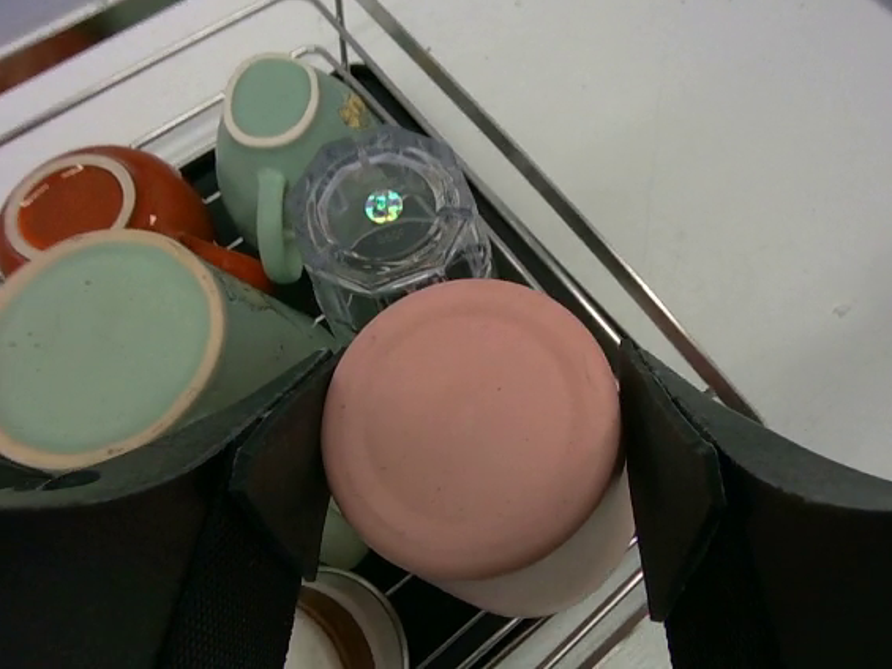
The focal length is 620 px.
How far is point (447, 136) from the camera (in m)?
0.400
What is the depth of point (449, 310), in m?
0.134
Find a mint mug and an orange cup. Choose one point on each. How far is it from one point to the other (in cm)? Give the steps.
Mint mug: pixel (284, 109), depth ≈ 26.5 cm
Orange cup: pixel (90, 188), depth ≈ 25.2 cm
Offset in the image plane ≈ 8.4 cm
Depth offset = 26.5 - 25.2 = 1.3 cm
Straight-line distance = √(offset in the image plane² + depth offset²) = √(8.4² + 1.3²) = 8.5 cm
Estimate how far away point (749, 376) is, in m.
0.345
